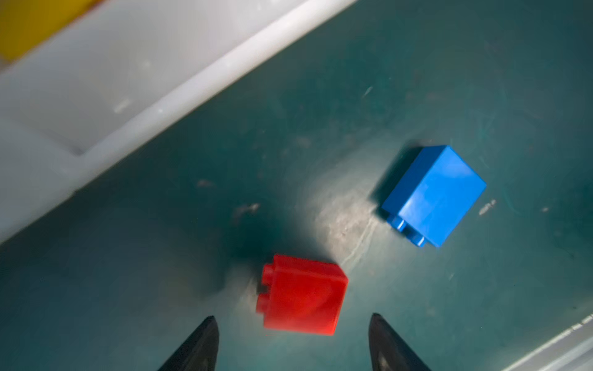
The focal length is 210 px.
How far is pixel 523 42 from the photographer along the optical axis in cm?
10.8

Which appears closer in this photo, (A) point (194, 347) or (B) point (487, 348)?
(A) point (194, 347)

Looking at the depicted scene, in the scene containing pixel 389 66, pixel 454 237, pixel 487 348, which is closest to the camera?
pixel 389 66

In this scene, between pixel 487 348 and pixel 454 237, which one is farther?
pixel 487 348

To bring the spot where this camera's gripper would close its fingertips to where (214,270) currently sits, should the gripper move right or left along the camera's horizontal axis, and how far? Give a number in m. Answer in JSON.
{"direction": "left", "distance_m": 0.042}

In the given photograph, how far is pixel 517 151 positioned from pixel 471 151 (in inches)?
1.17

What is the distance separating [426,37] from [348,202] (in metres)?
0.084

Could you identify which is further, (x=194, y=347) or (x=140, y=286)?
(x=140, y=286)

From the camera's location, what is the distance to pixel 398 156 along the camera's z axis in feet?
0.368

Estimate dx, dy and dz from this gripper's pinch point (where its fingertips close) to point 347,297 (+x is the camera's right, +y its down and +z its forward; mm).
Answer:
(34, 5, 32)

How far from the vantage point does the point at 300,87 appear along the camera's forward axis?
9.9 cm

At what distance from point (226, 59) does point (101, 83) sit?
0.172 ft

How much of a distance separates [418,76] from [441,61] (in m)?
0.013

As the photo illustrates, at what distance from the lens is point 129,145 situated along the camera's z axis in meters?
0.094

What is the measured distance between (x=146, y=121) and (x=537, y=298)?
0.264 meters

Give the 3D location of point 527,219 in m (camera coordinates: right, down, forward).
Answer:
(0.149, 0.011, 0.131)

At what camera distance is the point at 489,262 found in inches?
5.31

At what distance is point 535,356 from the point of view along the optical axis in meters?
0.159

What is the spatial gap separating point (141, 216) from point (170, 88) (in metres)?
0.058

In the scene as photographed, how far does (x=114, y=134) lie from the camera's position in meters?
0.092

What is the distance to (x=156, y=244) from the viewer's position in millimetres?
105

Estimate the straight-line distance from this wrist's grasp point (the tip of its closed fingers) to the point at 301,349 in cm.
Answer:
5.2

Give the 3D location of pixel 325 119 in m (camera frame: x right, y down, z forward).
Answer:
(0.016, -0.037, 0.103)

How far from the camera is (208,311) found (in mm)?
117

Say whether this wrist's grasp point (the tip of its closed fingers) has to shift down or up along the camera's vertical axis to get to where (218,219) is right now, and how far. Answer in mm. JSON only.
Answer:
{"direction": "up", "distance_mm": 41}

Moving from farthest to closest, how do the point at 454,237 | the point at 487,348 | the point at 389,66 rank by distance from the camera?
the point at 487,348, the point at 454,237, the point at 389,66

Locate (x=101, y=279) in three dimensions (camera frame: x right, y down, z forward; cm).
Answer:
(-9.8, 3.8, 10.5)
